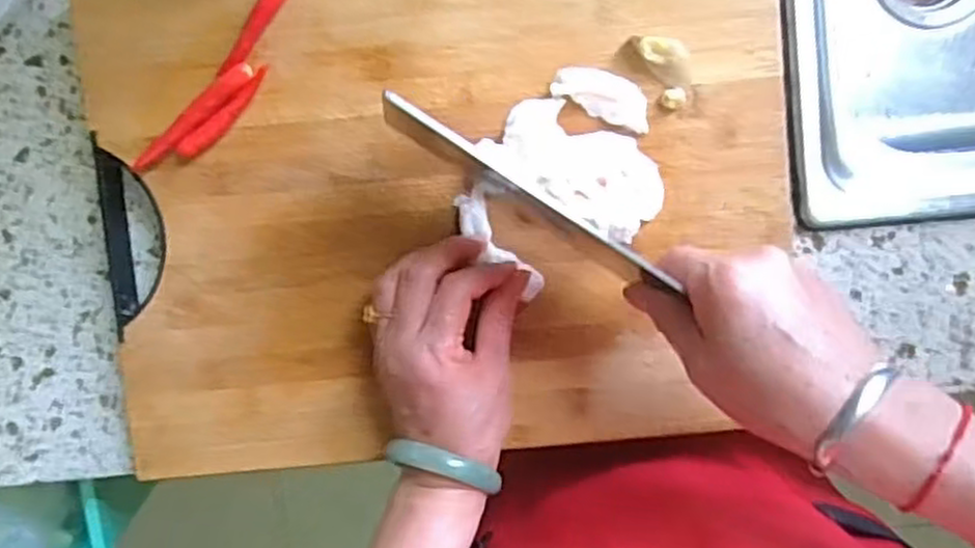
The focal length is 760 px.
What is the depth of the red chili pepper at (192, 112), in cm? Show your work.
Edges: (131, 167), (251, 67)
Real size ≈ 8.9 cm
Apparent size = √((251 - 131)² + (167 - 67)²) = 156 px
Distance from the camera = focal length × real size / apparent size = 760 × 8.9 / 156 = 43.4 cm
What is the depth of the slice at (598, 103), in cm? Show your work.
Edges: (550, 84), (649, 129)
Real size ≈ 6.1 cm
Apparent size = √((649 - 550)² + (129 - 84)²) = 109 px
Distance from the camera = focal length × real size / apparent size = 760 × 6.1 / 109 = 42.5 cm
